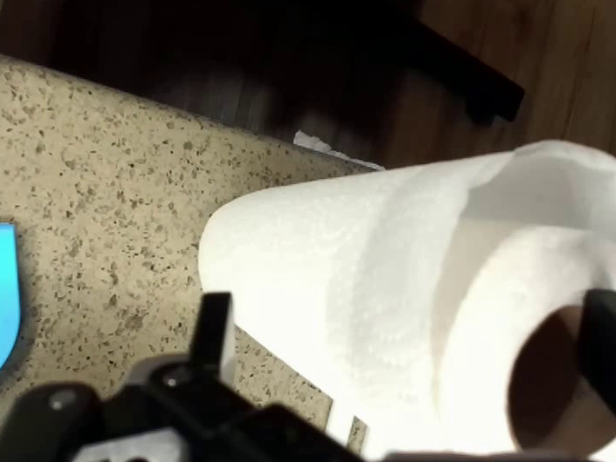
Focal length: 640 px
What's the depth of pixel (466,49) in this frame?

144.5 centimetres

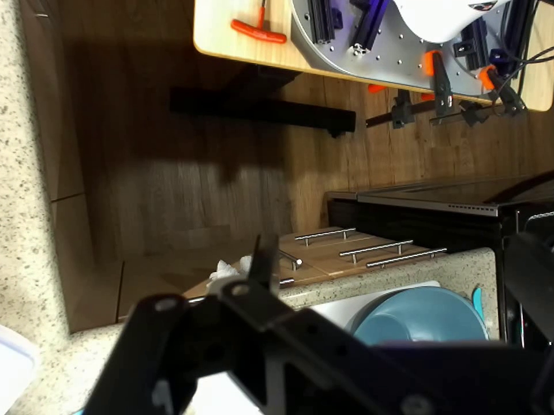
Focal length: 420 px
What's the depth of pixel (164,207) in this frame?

146.5 centimetres

